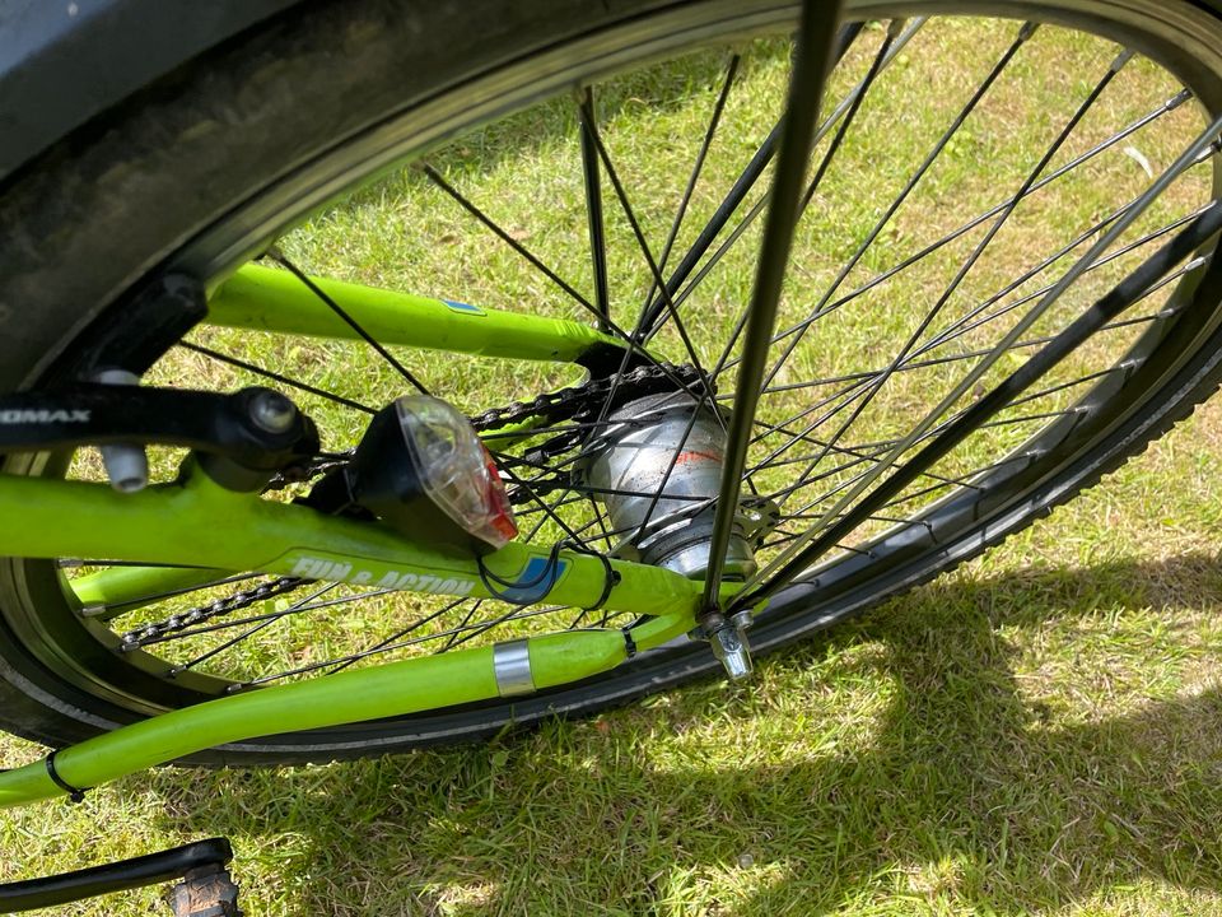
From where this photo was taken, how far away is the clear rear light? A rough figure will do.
67 cm

